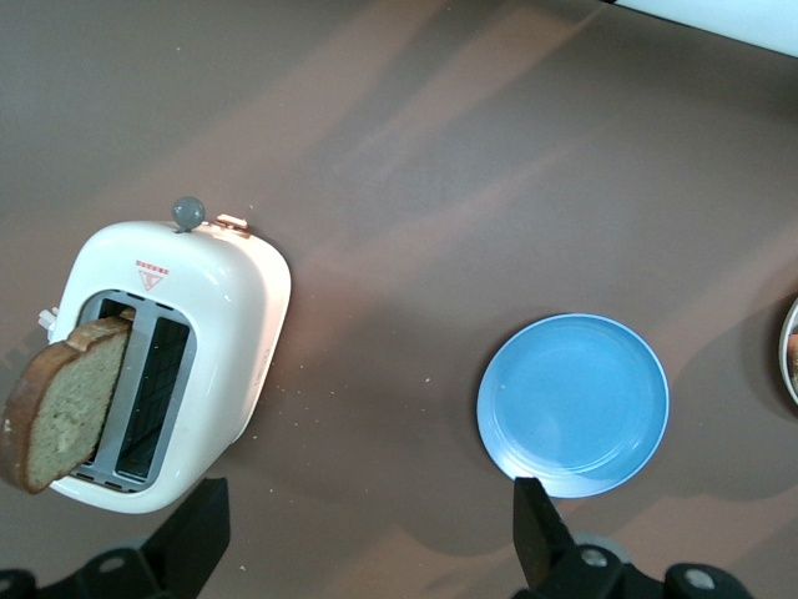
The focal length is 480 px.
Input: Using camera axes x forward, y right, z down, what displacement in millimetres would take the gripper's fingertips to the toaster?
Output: [181, -132, -75]
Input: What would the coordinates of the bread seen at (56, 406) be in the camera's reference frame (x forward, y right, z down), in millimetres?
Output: [301, -218, 64]
